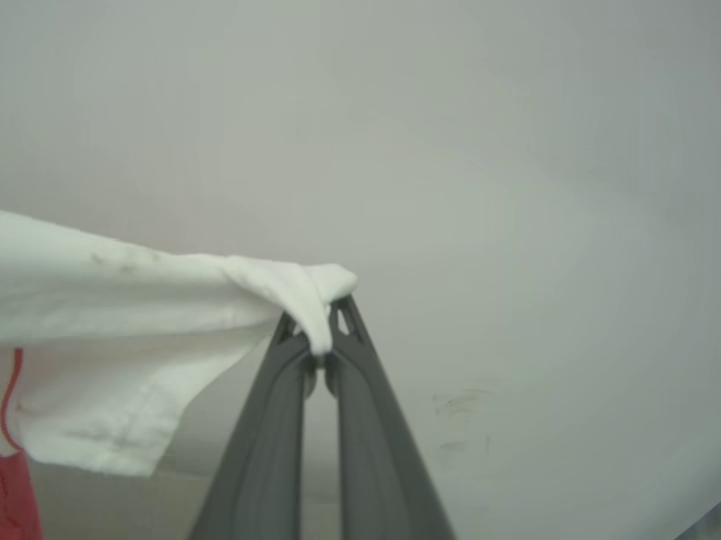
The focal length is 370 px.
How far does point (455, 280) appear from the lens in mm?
465

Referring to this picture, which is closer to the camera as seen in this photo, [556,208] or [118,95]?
[118,95]

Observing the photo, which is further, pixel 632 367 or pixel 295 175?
pixel 632 367

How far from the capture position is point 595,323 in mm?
498

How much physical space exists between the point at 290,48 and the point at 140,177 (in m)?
0.218

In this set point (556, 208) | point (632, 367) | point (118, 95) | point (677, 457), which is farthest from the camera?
point (677, 457)

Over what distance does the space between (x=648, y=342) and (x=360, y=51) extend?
51.1 centimetres

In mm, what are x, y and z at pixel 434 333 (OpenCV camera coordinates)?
(96, 83, 497)

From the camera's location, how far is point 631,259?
0.461 metres

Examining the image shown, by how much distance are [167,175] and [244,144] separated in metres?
0.098

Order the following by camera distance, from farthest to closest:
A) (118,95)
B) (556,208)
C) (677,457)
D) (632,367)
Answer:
(677,457), (632,367), (556,208), (118,95)

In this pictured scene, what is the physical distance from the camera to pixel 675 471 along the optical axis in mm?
636

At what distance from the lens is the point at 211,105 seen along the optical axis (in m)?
0.370

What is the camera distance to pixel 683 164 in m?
0.415

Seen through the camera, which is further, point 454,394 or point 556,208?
point 454,394

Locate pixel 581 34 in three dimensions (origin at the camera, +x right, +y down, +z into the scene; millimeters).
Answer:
(209, -224, 361)

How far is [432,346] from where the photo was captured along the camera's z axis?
1.657ft

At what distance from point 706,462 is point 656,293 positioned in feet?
1.241

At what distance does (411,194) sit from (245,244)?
0.202 meters

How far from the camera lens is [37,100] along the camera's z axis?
0.353 meters

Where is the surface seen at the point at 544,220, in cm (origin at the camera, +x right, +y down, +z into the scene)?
(20.7, -5.6, 43.8)

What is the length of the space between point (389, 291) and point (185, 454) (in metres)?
0.429

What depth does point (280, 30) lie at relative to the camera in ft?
1.134
